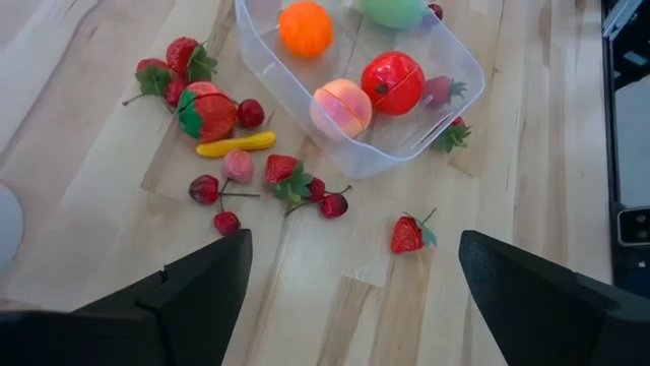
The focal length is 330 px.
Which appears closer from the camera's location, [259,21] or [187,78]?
[187,78]

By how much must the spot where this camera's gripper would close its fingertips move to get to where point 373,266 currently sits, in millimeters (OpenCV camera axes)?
(31, 53, 186)

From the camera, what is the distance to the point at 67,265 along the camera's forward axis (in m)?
0.23

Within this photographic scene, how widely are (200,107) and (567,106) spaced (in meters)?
0.46

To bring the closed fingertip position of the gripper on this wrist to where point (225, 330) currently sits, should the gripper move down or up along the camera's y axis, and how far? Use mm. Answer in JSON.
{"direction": "down", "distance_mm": 19}

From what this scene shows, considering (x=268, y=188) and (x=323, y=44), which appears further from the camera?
(x=323, y=44)

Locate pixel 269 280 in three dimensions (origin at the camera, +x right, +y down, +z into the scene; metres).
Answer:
(-0.047, 0.076, 0.267)

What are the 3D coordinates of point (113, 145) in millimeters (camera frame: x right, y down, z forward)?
(-171, -32, 260)

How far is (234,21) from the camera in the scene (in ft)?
1.05

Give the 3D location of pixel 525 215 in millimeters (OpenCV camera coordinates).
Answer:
(219, 32, 362)

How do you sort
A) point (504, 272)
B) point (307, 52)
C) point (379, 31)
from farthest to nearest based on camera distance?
point (379, 31) > point (307, 52) > point (504, 272)

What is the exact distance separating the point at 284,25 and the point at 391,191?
183 mm

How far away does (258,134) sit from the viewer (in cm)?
28.6

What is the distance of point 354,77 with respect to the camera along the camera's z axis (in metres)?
0.34

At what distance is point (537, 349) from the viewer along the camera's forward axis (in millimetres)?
74

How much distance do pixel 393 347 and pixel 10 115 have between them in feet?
1.16

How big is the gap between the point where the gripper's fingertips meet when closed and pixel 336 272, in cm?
18.3

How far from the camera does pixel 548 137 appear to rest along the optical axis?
0.41m

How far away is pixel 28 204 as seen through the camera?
0.766 feet

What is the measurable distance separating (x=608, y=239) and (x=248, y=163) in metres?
0.43

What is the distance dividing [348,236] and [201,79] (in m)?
0.19

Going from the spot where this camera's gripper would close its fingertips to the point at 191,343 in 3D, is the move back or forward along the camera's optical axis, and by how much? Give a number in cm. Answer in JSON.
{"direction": "back", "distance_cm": 4.1}

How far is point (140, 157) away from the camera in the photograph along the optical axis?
0.863ft

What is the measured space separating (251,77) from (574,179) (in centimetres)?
39.7

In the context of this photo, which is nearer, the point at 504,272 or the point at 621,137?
the point at 504,272

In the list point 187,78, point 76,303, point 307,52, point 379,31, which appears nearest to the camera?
point 76,303

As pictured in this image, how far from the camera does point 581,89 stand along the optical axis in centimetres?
45.1
